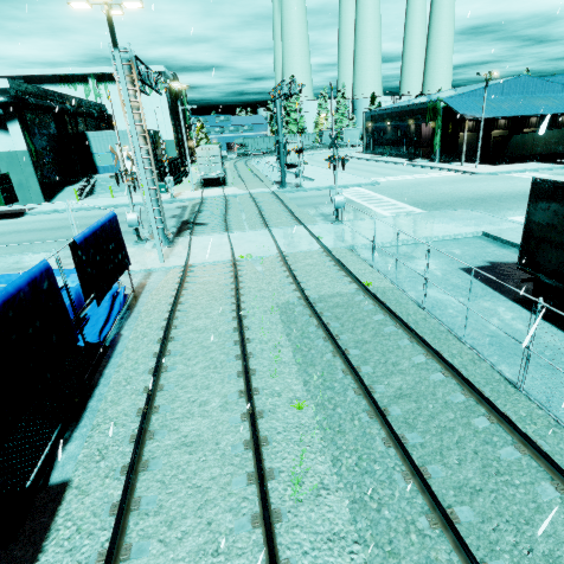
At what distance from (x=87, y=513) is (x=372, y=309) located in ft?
28.0

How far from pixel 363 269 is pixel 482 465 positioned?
9736 millimetres

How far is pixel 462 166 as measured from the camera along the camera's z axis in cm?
4645

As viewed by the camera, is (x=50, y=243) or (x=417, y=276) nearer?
(x=417, y=276)

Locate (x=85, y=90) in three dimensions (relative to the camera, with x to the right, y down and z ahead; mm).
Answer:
(-30236, -29630, 62250)

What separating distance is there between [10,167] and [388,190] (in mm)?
35495

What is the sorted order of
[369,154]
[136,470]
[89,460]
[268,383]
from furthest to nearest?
[369,154] → [268,383] → [89,460] → [136,470]

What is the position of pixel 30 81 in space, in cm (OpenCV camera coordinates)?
(-3773, -3017, 6098)

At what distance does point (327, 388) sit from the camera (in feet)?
27.1

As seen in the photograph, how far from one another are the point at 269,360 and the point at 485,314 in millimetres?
7184

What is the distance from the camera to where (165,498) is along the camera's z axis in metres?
5.97

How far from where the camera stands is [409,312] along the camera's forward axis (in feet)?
36.8

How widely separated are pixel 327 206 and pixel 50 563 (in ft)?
87.6

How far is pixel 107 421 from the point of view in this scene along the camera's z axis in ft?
26.0

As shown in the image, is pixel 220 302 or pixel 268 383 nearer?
pixel 268 383

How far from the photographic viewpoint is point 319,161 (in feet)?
232

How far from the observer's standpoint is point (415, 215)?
76.5ft

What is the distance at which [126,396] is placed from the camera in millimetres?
8608

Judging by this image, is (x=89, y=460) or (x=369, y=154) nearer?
(x=89, y=460)

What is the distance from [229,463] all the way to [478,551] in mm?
3932

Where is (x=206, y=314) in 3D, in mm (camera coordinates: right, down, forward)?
(-2357, 1052, 12199)

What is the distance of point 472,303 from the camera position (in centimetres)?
1241

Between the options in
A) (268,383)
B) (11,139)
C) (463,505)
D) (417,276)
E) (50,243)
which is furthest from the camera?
(11,139)
